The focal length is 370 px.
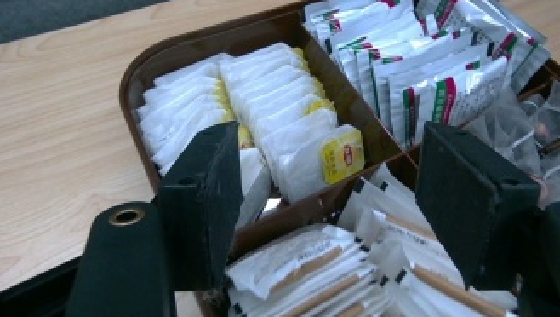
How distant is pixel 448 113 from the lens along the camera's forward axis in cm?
21.6

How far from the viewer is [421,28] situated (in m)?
0.250

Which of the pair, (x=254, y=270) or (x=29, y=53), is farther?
(x=29, y=53)

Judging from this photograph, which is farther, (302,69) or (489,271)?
(302,69)

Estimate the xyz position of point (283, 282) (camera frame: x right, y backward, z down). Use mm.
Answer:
(2, -164, 55)

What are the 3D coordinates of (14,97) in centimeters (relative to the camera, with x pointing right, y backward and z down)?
(-19.5, -28.5, -4.4)

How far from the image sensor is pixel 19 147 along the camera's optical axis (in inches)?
10.28

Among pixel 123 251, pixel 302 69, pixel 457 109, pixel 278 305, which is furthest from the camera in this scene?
pixel 302 69

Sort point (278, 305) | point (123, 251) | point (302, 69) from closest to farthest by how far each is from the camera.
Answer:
point (123, 251) < point (278, 305) < point (302, 69)

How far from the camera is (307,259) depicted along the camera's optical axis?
170 millimetres

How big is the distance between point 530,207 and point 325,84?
0.193 metres

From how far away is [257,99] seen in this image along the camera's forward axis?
23.2 cm

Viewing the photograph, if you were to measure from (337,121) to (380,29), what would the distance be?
0.232 ft

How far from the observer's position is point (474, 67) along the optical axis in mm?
230

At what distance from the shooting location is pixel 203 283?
85mm

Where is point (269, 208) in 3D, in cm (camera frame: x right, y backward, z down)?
(-0.6, -22.7, 3.1)

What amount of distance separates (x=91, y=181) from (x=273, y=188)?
4.72 inches

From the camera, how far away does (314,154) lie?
21.7 centimetres

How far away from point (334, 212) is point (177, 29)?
0.223m

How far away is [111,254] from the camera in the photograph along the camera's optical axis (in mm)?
66

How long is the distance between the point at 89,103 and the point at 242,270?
0.189 meters

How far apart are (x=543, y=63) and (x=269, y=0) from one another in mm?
239

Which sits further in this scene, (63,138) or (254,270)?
(63,138)
